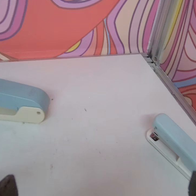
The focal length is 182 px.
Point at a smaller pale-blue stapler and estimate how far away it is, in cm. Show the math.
Pixel: (182, 146)
Endpoints: (169, 162), (192, 138)
Span in pixels = sqrt((192 - 169)^2 + (162 - 138)^2) = 33 px
True span: about 4.9 cm
Distance = focal length * true span / span in pixels = 182 * 4.9 / 33 = 27.0 cm
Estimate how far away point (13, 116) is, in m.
0.312
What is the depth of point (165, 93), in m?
0.418
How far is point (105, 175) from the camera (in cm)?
26.6
